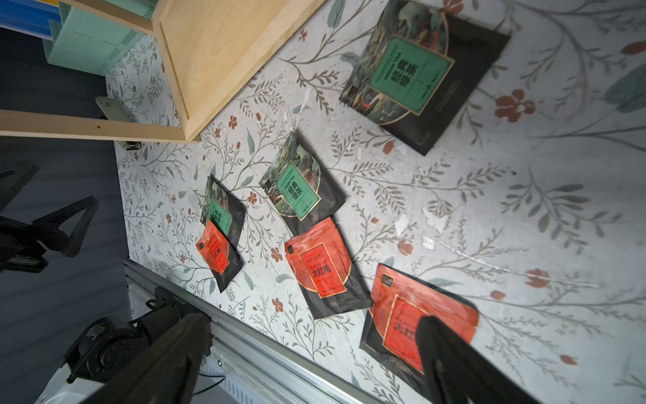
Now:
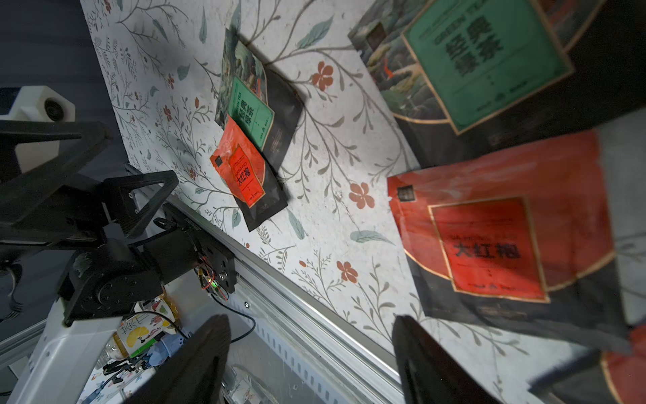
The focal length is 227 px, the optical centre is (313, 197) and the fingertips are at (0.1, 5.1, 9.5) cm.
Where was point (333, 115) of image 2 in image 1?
[259, 215]
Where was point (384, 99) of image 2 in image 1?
[276, 208]
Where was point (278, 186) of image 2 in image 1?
[236, 257]
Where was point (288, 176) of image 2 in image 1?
[242, 250]
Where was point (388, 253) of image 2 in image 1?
[293, 285]
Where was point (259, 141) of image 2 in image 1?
[225, 231]
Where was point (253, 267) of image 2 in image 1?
[224, 325]
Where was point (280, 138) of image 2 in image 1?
[236, 228]
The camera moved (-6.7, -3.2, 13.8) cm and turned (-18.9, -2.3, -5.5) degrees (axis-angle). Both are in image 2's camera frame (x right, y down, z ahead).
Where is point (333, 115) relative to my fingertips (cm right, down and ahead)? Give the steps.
In image 1: (259, 215)
Lens distortion: small
Corrected for the turn = (259, 215) rotated by (18.9, 2.3, 5.5) degrees = (269, 134)
Parallax in x = 269 - 333 = -64 px
Pixels from centre = 269 - 313 = -44 px
Depth = (focal length * move right - pixels from centre * move ahead) / parallax = (227 * (-6.7) - (-44) * 13.8) / (-64) = (-1520.9 - (-607.2)) / (-64) = -913.7 / (-64) = 14.3 cm
Right of the camera: about 1.3 cm
Down from the camera: about -4.8 cm
Offset = (right, down, depth) - fingertips = (1.3, -4.8, 14.3) - (0.1, 5.1, 9.5) = (1.2, -9.9, 4.8) cm
Between the fingers? no
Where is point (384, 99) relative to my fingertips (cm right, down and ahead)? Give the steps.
In image 1: (276, 208)
Lens distortion: small
Corrected for the turn = (276, 208) rotated by (18.9, 2.3, 5.5) degrees = (287, 128)
Parallax in x = 287 - 384 = -97 px
Pixels from centre = 287 - 313 = -26 px
Depth = (focal length * move right - pixels from centre * move ahead) / parallax = (227 * (-6.7) - (-26) * 13.8) / (-97) = (-1520.9 - (-358.8)) / (-97) = -1162.1 / (-97) = 12.0 cm
Right of the camera: about 3.8 cm
Down from the camera: about -4.9 cm
Offset = (right, down, depth) - fingertips = (3.8, -4.9, 12.0) - (0.1, 5.1, 9.5) = (3.7, -10.0, 2.5) cm
Between the fingers? no
